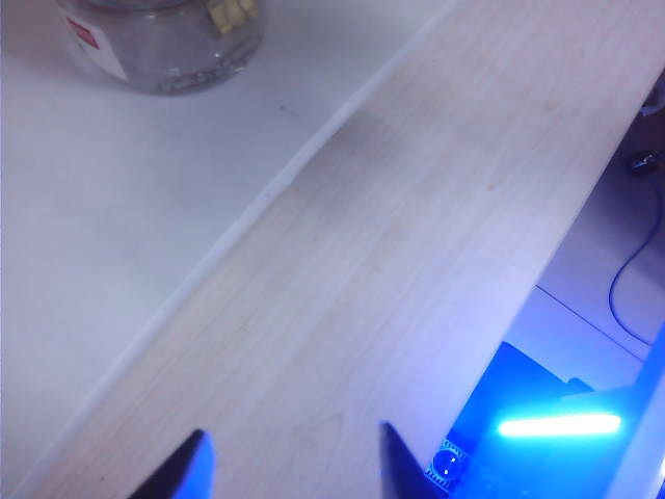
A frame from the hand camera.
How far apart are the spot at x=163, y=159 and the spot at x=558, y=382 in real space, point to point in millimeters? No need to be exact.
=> 892mm
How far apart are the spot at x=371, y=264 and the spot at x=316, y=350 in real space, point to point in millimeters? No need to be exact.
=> 63mm
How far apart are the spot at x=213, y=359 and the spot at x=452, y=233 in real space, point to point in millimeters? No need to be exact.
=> 166mm
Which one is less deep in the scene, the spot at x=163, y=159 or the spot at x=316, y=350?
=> the spot at x=163, y=159
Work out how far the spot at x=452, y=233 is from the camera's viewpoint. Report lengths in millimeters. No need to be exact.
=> 305mm
